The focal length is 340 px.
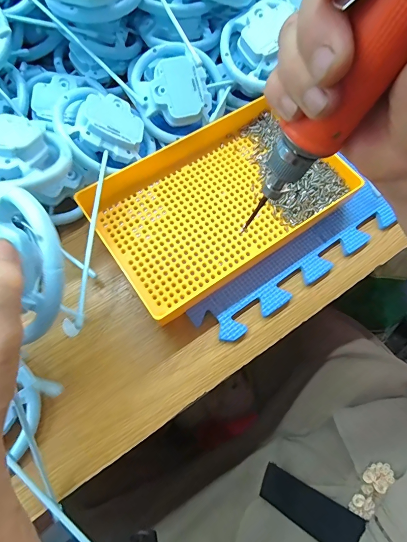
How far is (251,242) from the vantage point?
332 mm

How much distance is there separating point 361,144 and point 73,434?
298 mm

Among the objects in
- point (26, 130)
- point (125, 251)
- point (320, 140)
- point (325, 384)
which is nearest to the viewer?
point (320, 140)

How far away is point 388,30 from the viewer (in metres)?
0.124

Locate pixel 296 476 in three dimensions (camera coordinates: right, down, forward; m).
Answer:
(0.085, 0.188, 0.307)

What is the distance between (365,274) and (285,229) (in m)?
0.095

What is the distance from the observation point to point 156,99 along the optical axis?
1.160 feet

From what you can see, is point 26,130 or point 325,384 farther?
point 325,384

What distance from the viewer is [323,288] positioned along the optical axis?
0.337 metres

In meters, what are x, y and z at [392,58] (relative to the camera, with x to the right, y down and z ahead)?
(0.073, -0.082, 0.130)

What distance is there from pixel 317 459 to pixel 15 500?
0.813ft

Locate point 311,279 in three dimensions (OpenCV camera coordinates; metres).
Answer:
(0.107, 0.008, 0.333)

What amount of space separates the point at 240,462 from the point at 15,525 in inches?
12.64

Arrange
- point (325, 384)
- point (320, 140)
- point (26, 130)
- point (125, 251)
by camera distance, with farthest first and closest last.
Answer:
point (325, 384) → point (125, 251) → point (26, 130) → point (320, 140)

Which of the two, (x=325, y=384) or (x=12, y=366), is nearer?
(x=12, y=366)

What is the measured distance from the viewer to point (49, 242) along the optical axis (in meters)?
0.194

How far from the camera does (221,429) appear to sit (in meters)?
0.759

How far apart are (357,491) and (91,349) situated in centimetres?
25.0

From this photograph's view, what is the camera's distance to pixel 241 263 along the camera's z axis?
325 mm

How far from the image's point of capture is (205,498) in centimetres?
41.2

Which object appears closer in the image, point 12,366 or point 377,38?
point 377,38

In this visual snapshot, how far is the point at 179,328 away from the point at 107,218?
0.132 meters

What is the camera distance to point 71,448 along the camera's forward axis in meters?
0.277
